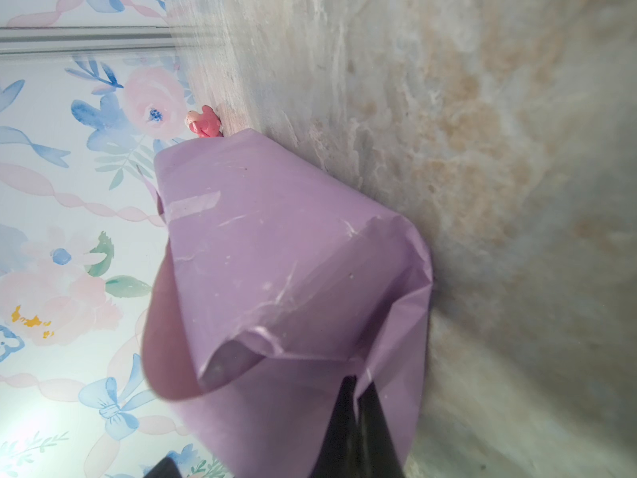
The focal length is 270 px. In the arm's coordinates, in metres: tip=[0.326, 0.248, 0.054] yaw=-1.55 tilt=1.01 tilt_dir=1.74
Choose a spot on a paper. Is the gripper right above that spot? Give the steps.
Paper: at (290, 296)
Going straight down, the gripper lands at: (391, 366)
Error right in the picture ≈ -0.013 m
Error up in the picture ≈ 0.040 m
Picture right, in the arm's axes = (cos(yaw), sin(yaw)) = (cos(-1.55), sin(-1.55)) = (0.021, -1.000)
Picture up, in the arm's axes = (-sin(yaw), cos(yaw)) = (1.000, 0.021)
Move = error right × picture right + error up × picture up = -0.013 × (0.021, -1.000) + 0.040 × (1.000, 0.021) = (0.040, 0.014) m
Goal = tip + move = (0.326, 0.248) + (0.040, 0.014) = (0.366, 0.262) m
Length of the move = √(0.040² + 0.014²) = 0.042 m
Lined up (within 0.02 m)? 0.042 ≥ 0.02, so no
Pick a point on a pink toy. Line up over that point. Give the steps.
Pink toy: at (203, 123)
Going straight down, the gripper lands at: (391, 366)
Error right in the picture ≈ -0.399 m
Error up in the picture ≈ 0.011 m
Picture right, in the arm's axes = (cos(yaw), sin(yaw)) = (cos(-1.55), sin(-1.55)) = (0.021, -1.000)
Picture up, in the arm's axes = (-sin(yaw), cos(yaw)) = (1.000, 0.021)
Move = error right × picture right + error up × picture up = -0.399 × (0.021, -1.000) + 0.011 × (1.000, 0.021) = (0.003, 0.399) m
Goal = tip + move = (0.326, 0.248) + (0.003, 0.399) = (0.329, 0.647) m
Length of the move = √(0.003² + 0.399²) = 0.399 m
Lined up already (within 0.02 m)? 0.399 ≥ 0.02, so no
